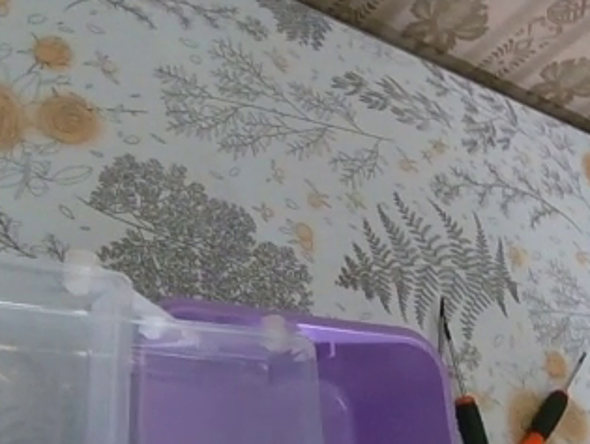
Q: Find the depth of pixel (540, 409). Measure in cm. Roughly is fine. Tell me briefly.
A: It's roughly 47 centimetres from the lens.
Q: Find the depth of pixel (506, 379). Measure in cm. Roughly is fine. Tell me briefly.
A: It's roughly 46 centimetres from the lens.
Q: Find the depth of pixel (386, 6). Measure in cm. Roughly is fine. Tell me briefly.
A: It's roughly 54 centimetres from the lens.
